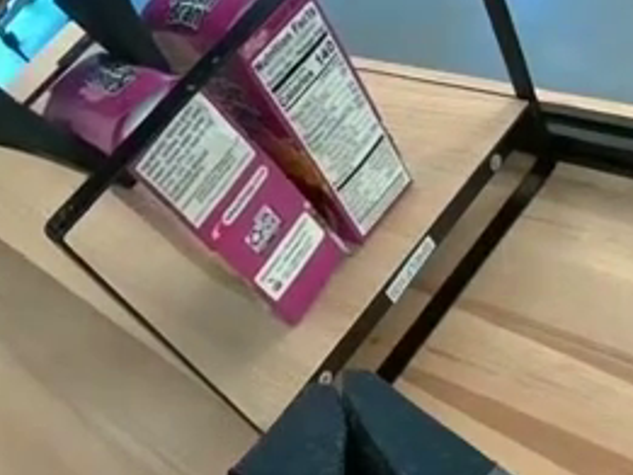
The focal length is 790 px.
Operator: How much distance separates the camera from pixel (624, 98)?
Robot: 1.61 m
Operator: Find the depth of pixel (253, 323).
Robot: 0.36 m
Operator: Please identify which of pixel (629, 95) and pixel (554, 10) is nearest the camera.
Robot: pixel (629, 95)
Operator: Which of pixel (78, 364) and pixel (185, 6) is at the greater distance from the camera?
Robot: pixel (78, 364)
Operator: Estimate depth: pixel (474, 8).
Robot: 2.03 m
